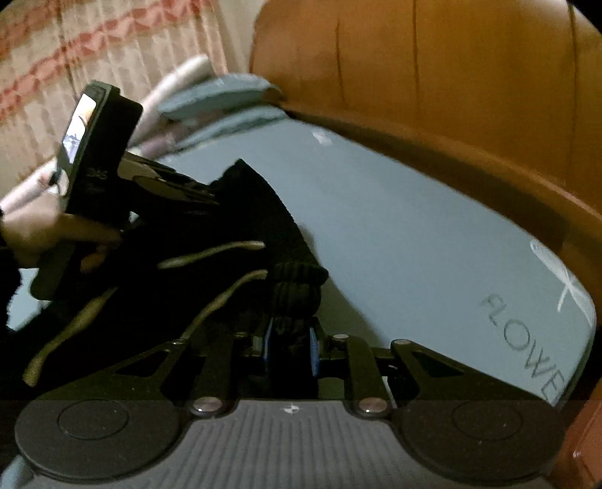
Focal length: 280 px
deeper of point (91, 419) and point (478, 99):
point (478, 99)
point (91, 419) ↔ point (527, 351) distance (cm):
24.2
3D dist point (364, 388) to point (313, 225) (cm):
27.3
Distance (point (478, 99), point (87, 267)) (cm):
43.4
point (87, 267) distance from lens (cm):
18.6
depth at point (364, 388) (cm):
6.4
lens-to-point (527, 351) distance (cm):
14.7
